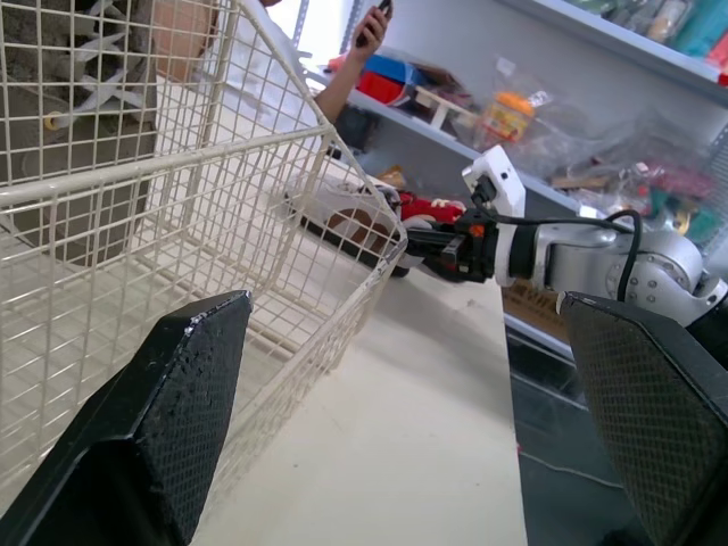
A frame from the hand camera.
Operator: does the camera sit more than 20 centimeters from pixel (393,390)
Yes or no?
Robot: yes
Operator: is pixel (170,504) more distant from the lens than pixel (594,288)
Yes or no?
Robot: no
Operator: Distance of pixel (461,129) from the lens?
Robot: approximately 146.2 centimeters
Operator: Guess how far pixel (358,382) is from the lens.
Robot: approximately 31.1 centimeters
